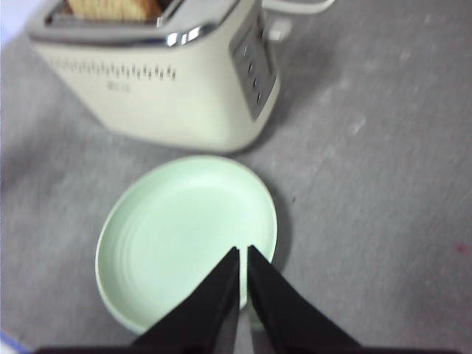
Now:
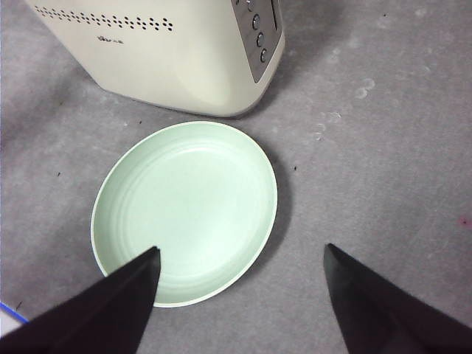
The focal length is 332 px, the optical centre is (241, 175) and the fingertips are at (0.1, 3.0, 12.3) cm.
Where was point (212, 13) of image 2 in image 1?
[211, 63]
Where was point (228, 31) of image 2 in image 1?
[226, 77]
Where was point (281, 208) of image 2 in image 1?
[281, 238]
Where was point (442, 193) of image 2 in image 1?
[437, 221]
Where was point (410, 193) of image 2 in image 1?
[406, 222]
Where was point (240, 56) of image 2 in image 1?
[238, 98]
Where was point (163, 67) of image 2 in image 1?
[167, 110]
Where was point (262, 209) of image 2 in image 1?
[262, 239]
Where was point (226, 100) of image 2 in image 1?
[226, 138]
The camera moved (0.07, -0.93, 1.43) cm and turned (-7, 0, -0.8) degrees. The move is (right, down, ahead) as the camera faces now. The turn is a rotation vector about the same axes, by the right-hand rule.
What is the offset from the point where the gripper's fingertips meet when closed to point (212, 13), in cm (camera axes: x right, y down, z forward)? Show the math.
Same point in image 1: (211, 63)
Lens distortion: small
Without the rotation = (211, 63) rotated by (7, 0, 0.8) degrees = (211, 15)
Disparity in y = 15 - 13 = 2 px, too small to triangulate
Estimated depth ~ 26.9 cm
Right of the camera = (x - centre x) * depth / focal length = (212 - 241) * 26.9 / 332 = -2.3 cm
Down from the camera = (y - centre y) * depth / focal length = (13 - 175) * 26.9 / 332 = -13.1 cm
Offset = (right, down, depth) - fingertips = (-2.3, -13.1, 26.9) - (0.1, 3.0, 12.3) = (-2.4, -16.1, 14.6) cm
Between the fingers? no
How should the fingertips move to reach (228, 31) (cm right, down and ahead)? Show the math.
Same point in image 1: (226, 77)
Lens distortion: small
Without the rotation = (226, 77) rotated by (7, 0, 0.8) degrees = (227, 31)
Disparity in x = 227 - 228 = -1 px, too small to triangulate
Estimated depth ~ 29.1 cm
Right of the camera = (x - centre x) * depth / focal length = (228 - 241) * 29.1 / 332 = -1.1 cm
Down from the camera = (y - centre y) * depth / focal length = (31 - 175) * 29.1 / 332 = -12.6 cm
Offset = (right, down, depth) - fingertips = (-1.1, -12.6, 29.1) - (0.1, 3.0, 12.3) = (-1.2, -15.6, 16.8) cm
Between the fingers? no
